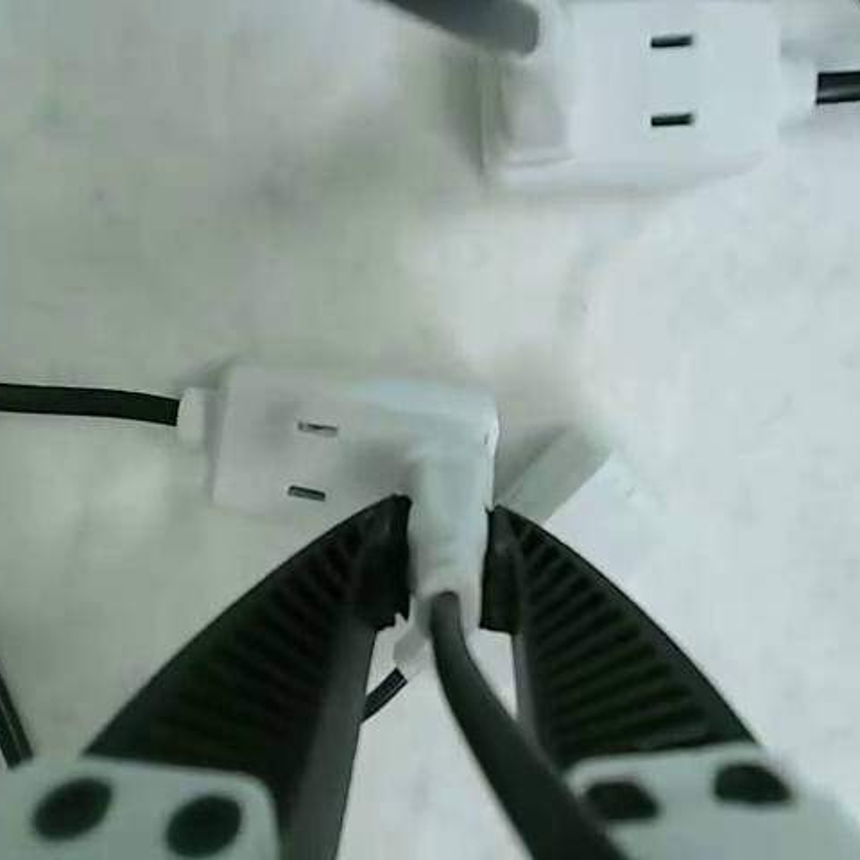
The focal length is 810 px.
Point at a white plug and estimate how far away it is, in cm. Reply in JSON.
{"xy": [638, 94], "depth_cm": 13.5}
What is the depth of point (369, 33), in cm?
14.7
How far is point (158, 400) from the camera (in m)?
0.157
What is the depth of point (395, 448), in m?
0.150
